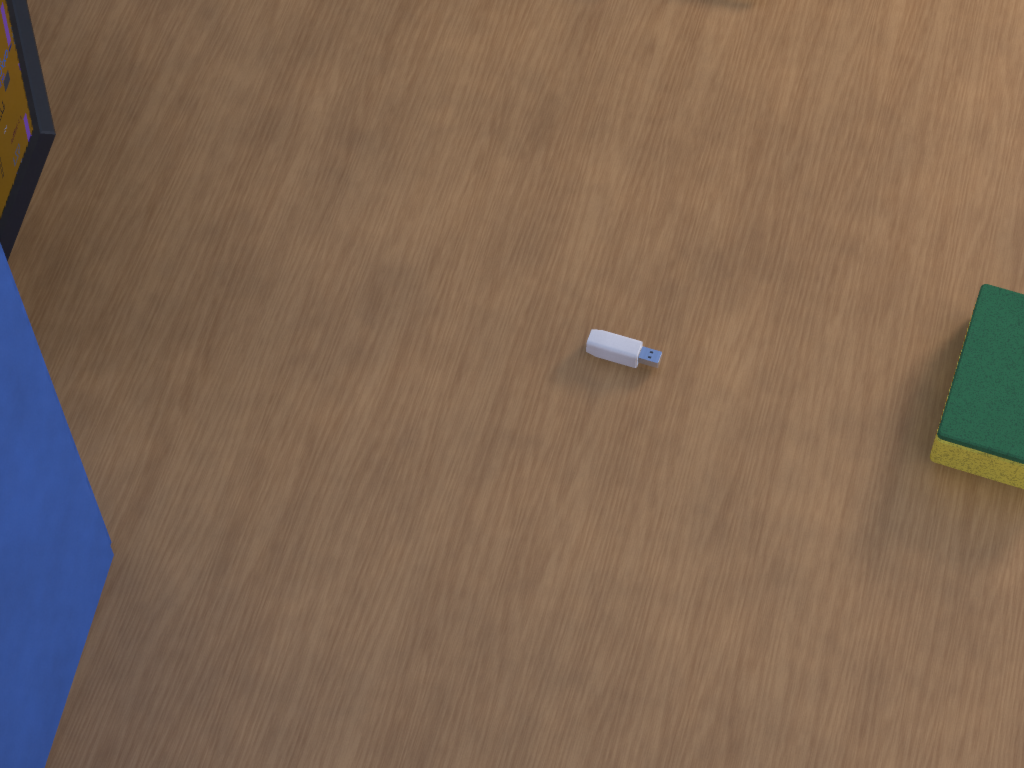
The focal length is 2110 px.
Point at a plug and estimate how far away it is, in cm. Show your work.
Pixel: (621, 349)
Edges: (587, 340), (660, 361)
Size in pixels = sqrt((660 - 587)^2 + (361 - 340)^2) = 76 px
True size: about 4.3 cm
Depth = focal length * true size / size in pixels = 2110 * 4.3 / 76 = 119.4 cm
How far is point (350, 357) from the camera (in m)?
1.21
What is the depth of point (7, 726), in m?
1.01
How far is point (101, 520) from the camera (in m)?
1.13
